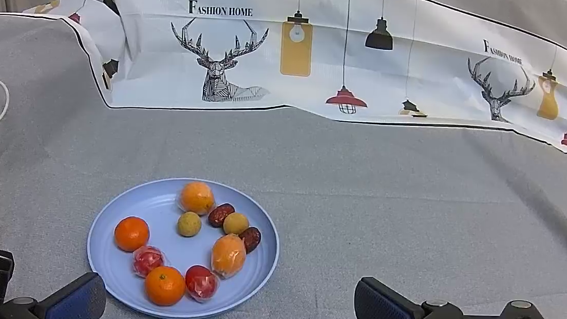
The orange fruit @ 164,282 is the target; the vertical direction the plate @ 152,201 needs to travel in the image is down.
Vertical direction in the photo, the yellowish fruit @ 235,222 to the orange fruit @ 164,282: down.
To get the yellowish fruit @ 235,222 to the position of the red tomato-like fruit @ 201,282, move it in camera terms 31 mm left, 48 mm down and 80 mm back.
